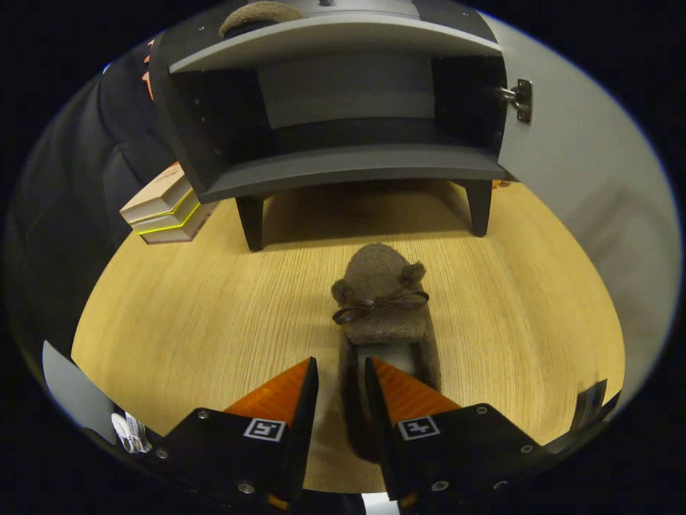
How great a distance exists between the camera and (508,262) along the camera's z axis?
0.24 m

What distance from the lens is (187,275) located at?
289 millimetres

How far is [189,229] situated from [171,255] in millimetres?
62

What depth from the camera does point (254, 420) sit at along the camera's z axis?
0.217 ft

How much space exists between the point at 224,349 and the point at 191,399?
0.09 metres

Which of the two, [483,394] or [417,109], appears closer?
[483,394]

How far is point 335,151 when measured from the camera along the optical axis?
23.1 centimetres

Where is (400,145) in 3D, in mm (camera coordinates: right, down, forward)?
(65, -146, 231)

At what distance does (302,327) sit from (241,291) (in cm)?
9.6

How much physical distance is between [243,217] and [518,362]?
0.35m

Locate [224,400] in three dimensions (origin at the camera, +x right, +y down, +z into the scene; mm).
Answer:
(-119, 163, 169)

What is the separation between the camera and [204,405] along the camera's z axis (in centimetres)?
16.4

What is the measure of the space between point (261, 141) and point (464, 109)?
31.2cm

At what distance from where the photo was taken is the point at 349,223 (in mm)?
310

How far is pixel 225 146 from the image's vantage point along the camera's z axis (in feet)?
0.75

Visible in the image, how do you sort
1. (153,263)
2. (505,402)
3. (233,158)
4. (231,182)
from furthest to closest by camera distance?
(153,263) → (233,158) → (231,182) → (505,402)

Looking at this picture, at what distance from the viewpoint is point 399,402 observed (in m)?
0.09

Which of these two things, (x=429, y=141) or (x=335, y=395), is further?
(x=429, y=141)

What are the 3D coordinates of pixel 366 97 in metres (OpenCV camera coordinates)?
(0.042, -0.324, 0.317)

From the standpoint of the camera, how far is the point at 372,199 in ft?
1.12

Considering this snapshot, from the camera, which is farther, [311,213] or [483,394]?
[311,213]

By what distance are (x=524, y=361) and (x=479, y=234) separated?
0.620 feet

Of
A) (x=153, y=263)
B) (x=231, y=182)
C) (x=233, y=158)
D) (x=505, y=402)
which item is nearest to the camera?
(x=505, y=402)
